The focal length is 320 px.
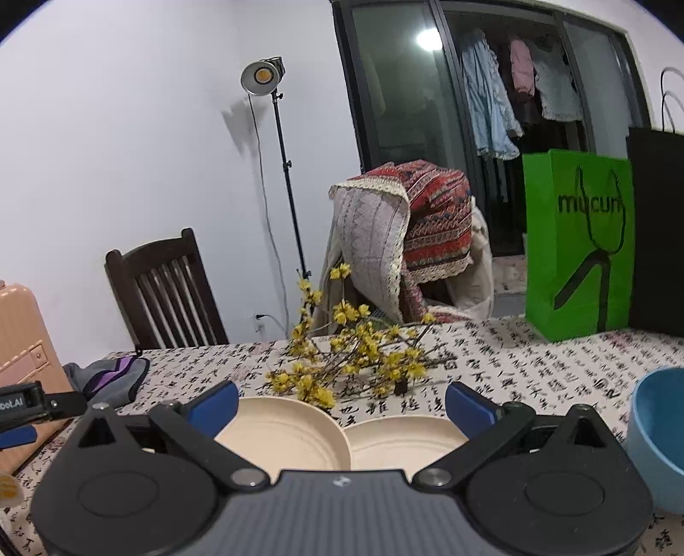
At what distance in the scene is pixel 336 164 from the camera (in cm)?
162.1

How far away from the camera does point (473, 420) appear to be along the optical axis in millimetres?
102

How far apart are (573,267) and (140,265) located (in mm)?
973

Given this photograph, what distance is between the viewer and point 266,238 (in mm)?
1812

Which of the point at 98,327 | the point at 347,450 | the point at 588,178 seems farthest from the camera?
the point at 98,327

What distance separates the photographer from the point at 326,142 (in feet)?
5.18

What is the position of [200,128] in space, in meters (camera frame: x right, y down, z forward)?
(-0.624, -0.794, 1.130)

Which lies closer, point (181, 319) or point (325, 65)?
point (181, 319)

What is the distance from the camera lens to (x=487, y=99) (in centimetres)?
189.5

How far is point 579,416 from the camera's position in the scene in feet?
0.23

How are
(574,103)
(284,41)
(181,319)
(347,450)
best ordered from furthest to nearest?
1. (574,103)
2. (284,41)
3. (181,319)
4. (347,450)

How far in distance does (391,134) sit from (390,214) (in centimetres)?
114.4

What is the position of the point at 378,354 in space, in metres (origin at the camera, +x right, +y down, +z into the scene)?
(0.042, 0.054, 0.374)

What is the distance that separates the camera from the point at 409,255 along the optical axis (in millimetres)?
952

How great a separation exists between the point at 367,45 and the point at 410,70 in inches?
12.59

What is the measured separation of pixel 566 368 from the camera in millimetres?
336

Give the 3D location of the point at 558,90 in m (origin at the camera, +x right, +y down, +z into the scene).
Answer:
(1.913, -1.937, 1.819)

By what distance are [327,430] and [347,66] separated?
198.6 centimetres

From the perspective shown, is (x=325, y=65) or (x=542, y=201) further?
(x=325, y=65)

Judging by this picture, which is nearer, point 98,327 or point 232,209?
point 98,327

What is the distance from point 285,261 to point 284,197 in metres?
0.36

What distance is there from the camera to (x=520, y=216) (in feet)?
9.93

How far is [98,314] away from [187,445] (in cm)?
79.7
